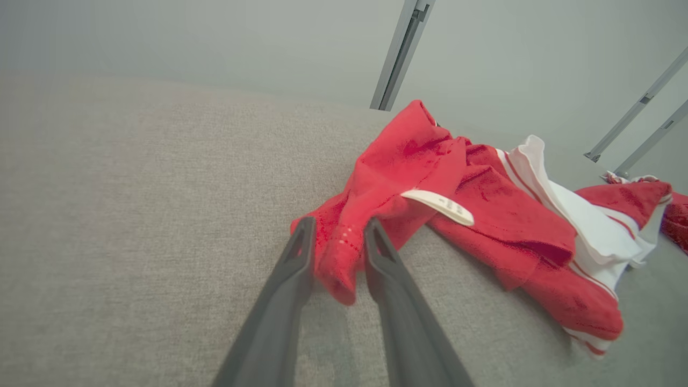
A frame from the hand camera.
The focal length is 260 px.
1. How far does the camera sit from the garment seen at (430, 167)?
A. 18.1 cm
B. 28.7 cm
A
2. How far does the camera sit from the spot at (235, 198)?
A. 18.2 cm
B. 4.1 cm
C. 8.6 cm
A
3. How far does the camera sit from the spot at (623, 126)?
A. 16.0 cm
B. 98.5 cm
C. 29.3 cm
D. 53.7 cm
B
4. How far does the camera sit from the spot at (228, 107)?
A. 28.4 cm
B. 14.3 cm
A
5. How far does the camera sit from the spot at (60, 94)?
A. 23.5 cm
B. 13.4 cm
A
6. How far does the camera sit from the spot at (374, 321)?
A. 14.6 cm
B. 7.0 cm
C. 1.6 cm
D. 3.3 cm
A
